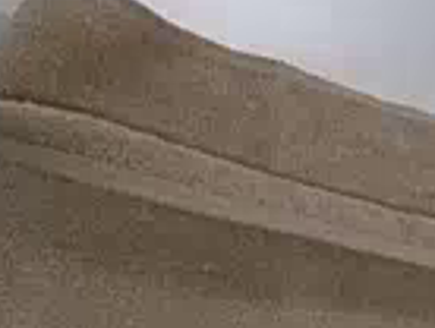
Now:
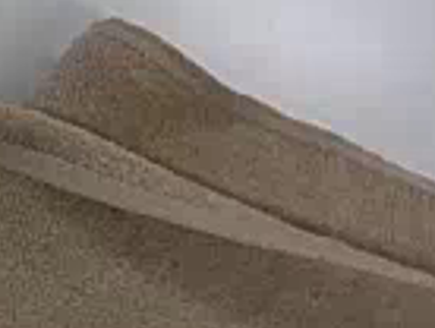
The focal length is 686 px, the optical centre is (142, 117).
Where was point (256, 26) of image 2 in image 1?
out of view
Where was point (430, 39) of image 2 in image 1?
out of view
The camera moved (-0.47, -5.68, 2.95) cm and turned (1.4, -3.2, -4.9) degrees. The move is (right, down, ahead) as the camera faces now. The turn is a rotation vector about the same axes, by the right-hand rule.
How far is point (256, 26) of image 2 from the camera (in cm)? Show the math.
In image 1: out of view, so can't triangulate
Depth: about 34.1 cm
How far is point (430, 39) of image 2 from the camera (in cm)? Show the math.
In image 1: out of view, so can't triangulate
Depth: about 40.7 cm
